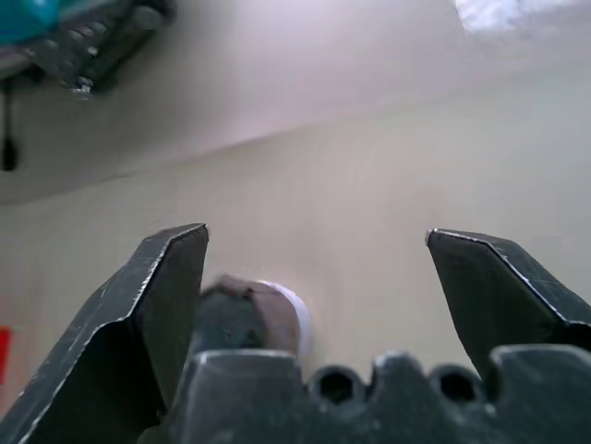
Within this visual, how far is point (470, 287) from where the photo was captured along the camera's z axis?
0.081m

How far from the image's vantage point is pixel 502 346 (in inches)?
2.77

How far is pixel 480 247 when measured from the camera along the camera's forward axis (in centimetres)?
7.6

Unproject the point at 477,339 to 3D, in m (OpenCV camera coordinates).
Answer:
(0.041, 0.026, 0.078)

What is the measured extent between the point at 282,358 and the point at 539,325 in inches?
1.75

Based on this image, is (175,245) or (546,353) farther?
(175,245)

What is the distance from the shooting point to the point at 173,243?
77 mm

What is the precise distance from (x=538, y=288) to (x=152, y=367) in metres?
0.068

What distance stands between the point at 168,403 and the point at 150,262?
26 millimetres

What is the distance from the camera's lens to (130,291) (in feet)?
0.203

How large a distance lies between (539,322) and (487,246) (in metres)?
0.018

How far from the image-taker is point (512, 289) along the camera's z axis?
67mm

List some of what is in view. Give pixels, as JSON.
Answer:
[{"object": "table", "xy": [360, 222]}]

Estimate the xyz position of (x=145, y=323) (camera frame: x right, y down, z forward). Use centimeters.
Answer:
(-2.4, 1.7, 6.0)

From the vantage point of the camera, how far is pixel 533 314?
63 millimetres

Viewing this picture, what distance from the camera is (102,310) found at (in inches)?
2.30
